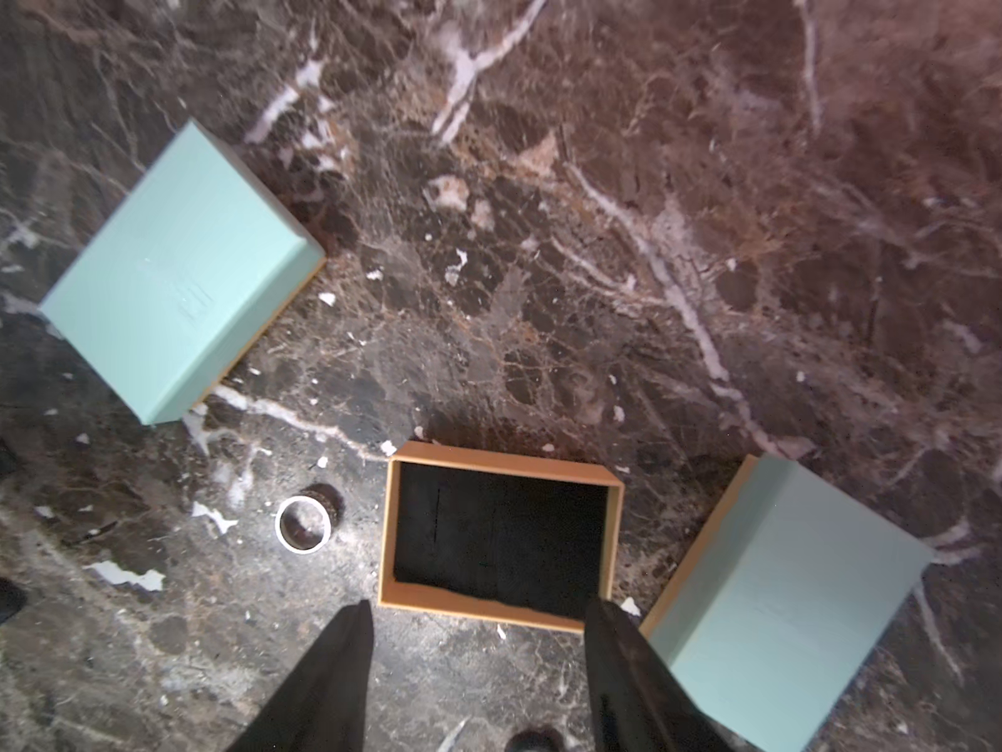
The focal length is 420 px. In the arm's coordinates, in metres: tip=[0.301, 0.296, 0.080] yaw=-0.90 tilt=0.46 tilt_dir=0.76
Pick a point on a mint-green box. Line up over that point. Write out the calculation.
Mint-green box: pixel (797, 575)
Going straight down, the gripper lands at: (480, 541)
Gap right in the image ~ 0.099 m
Gap up in the image ~ -0.004 m
Image right, in the arm's axes = (cos(yaw), sin(yaw)) = (cos(-0.90), sin(-0.90)) = (0.622, -0.783)
Image up, in the arm's axes = (-sin(yaw), cos(yaw)) = (0.783, 0.622)
Move = gap right * image right + gap up * image up = 0.099 * (0.622, -0.783) + (-0.004) * (0.783, 0.622) = (0.058, -0.080) m
New position = tip + move = (0.301, 0.296) + (0.058, -0.080) = (0.359, 0.216) m
Distance to move = sqrt(0.058**2 + (-0.080)**2) = 0.099 m
Lined up before the move (within 0.02 m)? 0.099 >= 0.02, so no
